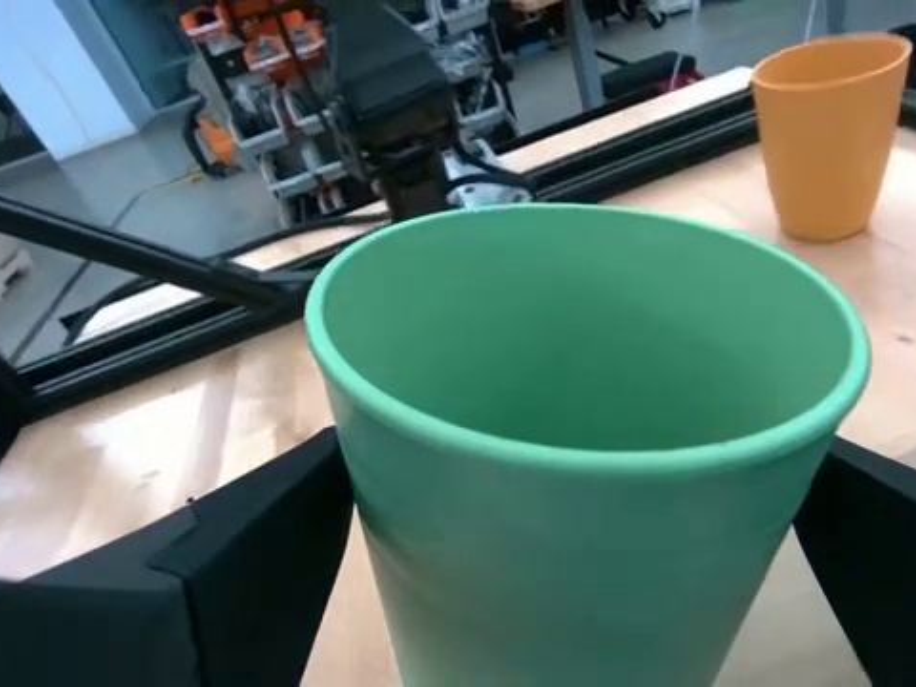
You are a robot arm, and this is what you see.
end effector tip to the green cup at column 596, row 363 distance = 40 millimetres
